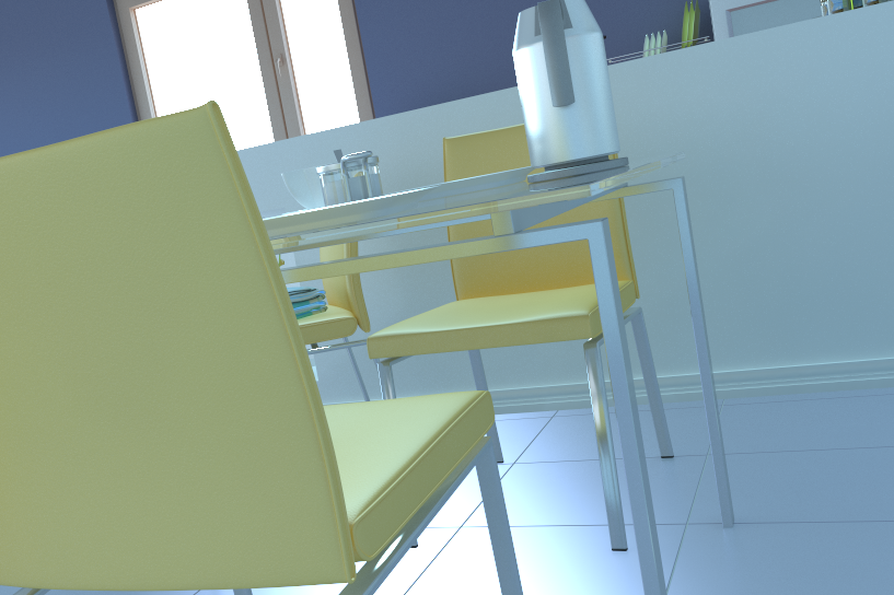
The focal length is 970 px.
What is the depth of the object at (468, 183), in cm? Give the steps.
Edges: (382, 198), (528, 174)
True size ~ 23.2 cm
Apparent size = sqrt((528 - 382)**2 + (198 - 174)**2) = 148 px
Distance from the camera = focal length * true size / apparent size = 970 * 23.2 / 148 = 152.1 cm
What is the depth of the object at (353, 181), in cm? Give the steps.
Edges: (320, 184), (379, 172)
True size ~ 8.5 cm
Apparent size = sqrt((379 - 320)**2 + (184 - 172)**2) = 60 px
Distance from the camera = focal length * true size / apparent size = 970 * 8.5 / 60 = 137.4 cm
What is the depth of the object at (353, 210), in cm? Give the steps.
Edges: (266, 230), (438, 197)
True size ~ 20.3 cm
Apparent size = sqrt((438 - 266)**2 + (230 - 197)**2) = 175 px
Distance from the camera = focal length * true size / apparent size = 970 * 20.3 / 175 = 112.5 cm
